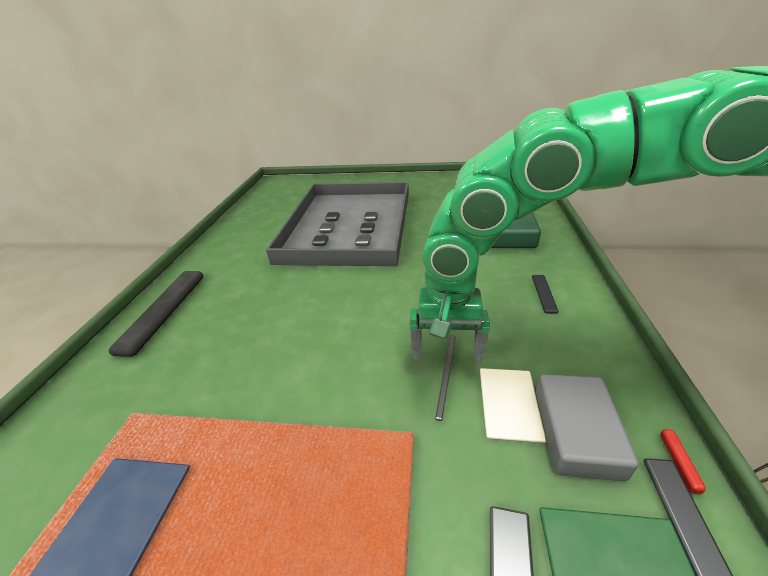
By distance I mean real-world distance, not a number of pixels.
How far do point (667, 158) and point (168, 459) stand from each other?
0.76 m

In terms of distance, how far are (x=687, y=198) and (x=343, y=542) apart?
2795 millimetres

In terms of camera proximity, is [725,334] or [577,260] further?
[725,334]

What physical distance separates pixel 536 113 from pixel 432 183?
1.04m

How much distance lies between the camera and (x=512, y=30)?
1.88m

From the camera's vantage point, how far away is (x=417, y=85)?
2077 millimetres

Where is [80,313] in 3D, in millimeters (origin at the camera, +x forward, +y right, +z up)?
(2342, -1940, -163)

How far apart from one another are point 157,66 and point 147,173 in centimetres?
74.2

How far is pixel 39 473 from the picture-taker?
1.896 feet

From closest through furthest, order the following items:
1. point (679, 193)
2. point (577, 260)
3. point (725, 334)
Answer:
point (577, 260) < point (725, 334) < point (679, 193)

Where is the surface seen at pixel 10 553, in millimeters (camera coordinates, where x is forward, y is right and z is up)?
(490, -500, -355)

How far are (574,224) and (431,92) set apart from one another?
55.61 inches

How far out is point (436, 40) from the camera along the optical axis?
1941mm

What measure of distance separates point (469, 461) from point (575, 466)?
0.14m

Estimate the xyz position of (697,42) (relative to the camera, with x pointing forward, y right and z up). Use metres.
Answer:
(1.821, 1.559, 1.220)

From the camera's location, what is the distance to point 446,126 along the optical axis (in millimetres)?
2190

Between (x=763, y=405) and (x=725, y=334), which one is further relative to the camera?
(x=725, y=334)

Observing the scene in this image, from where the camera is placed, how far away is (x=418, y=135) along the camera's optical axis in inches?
88.14

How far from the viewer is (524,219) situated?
1.02 m

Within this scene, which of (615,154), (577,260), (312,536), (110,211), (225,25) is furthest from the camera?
(110,211)

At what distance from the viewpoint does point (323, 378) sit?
2.275 feet

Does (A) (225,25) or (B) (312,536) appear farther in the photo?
(A) (225,25)

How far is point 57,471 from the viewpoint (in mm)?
579
